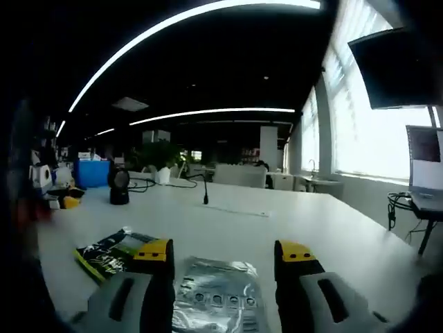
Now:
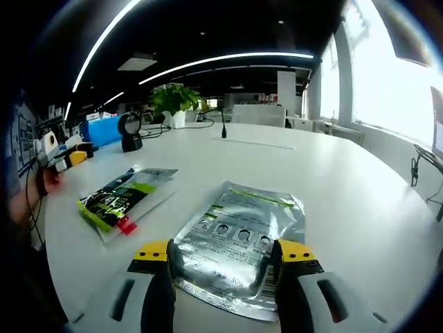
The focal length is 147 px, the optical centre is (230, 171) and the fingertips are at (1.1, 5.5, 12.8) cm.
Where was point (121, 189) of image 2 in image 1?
[115, 250]
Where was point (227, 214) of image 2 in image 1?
[198, 284]
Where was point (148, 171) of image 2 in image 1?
[138, 237]
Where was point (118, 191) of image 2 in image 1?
[112, 251]
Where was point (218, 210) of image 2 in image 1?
[190, 282]
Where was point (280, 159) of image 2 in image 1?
[259, 228]
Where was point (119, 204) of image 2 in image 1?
[117, 266]
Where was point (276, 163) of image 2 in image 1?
[252, 234]
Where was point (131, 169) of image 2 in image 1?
[121, 230]
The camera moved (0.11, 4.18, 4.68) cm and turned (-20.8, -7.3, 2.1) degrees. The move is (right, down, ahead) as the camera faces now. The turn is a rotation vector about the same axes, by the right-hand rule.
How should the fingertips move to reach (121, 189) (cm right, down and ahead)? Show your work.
Match in image 1: (115, 250)
Lens distortion: too large to triangulate
Depth by eye ~ 17.6 cm
Right of the camera ~ -16.3 cm
Down from the camera ~ 2.7 cm
Offset = (right, down, depth) - fingertips = (-16.3, 2.7, 17.6) - (1.1, 5.5, 12.8) = (-17.4, -2.8, 4.8) cm
Would closing now pinch that exact spot? no
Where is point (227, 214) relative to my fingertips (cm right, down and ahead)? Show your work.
Match in image 1: (198, 284)
Lens distortion: too large to triangulate
Depth by eye ~ 16.0 cm
Right of the camera = (x - centre x) * depth / focal length = (227 - 230) * 16.0 / 147 = -0.3 cm
Down from the camera = (y - centre y) * depth / focal length = (214 - 171) * 16.0 / 147 = 4.7 cm
Offset = (right, down, depth) - fingertips = (-0.3, 4.7, 16.0) - (1.1, 5.5, 12.8) = (-1.4, -0.8, 3.2) cm
Would closing now pinch that exact spot? no
